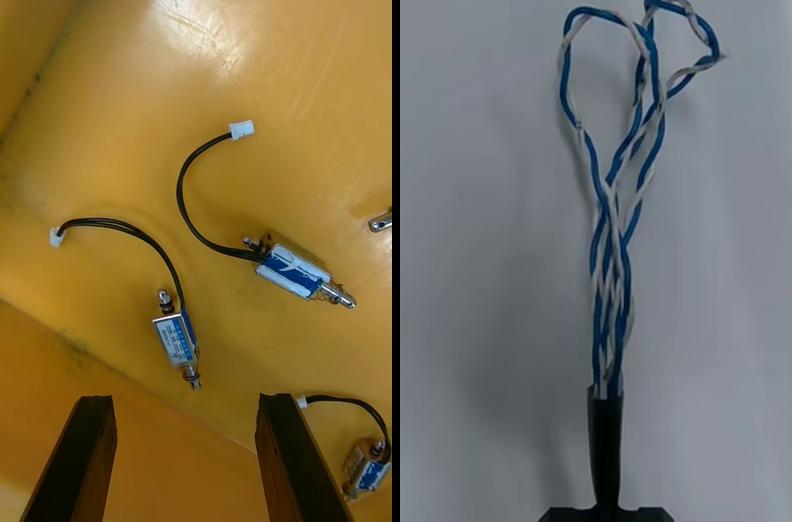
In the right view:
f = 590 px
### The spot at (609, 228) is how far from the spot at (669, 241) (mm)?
12 mm.

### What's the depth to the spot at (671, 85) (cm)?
10.9 cm.

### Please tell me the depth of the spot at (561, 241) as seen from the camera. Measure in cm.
11.5 cm.

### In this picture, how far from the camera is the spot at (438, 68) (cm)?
10.5 cm.

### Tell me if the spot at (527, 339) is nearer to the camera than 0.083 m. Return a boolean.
False

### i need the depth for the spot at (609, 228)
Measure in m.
0.115 m.

